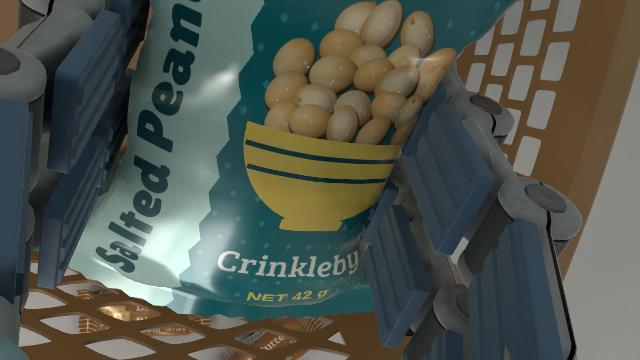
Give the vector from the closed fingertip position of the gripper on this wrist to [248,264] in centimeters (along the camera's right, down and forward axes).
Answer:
(-0.4, 3.5, 0.4)

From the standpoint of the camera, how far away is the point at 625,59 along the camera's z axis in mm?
231

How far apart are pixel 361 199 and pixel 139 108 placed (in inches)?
2.14

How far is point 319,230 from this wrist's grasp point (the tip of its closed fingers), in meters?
0.030

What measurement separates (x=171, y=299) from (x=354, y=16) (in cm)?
10.4

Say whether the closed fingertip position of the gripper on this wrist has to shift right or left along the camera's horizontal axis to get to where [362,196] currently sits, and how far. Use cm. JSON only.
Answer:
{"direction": "right", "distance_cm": 2.4}

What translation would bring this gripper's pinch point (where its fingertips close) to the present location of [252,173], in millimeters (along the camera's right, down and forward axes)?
(-1, 13, -15)

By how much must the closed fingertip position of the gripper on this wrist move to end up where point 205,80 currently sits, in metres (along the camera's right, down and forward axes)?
(-0.009, -0.006, -0.025)

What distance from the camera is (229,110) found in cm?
12.5

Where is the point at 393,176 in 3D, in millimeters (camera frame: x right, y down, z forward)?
(19, -1, 154)

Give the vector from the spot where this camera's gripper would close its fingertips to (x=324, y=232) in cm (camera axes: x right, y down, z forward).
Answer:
(1.5, 2.7, 0.1)

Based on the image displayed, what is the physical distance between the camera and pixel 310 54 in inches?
4.70

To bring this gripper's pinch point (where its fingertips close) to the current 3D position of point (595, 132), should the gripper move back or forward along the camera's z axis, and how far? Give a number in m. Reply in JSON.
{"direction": "forward", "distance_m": 0.087}

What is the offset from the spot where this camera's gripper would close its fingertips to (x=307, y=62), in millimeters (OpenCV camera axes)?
(12, -9, -28)

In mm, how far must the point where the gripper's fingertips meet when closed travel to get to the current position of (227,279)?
41

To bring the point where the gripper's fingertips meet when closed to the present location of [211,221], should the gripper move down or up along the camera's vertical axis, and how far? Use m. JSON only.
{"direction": "down", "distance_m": 0.024}

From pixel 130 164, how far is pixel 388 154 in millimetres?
59

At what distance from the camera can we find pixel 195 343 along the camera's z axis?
0.842ft

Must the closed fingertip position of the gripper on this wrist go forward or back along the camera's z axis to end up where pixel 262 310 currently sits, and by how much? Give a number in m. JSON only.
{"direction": "forward", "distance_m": 0.038}

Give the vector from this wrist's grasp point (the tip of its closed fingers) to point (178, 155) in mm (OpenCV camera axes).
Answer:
(-17, 9, -15)
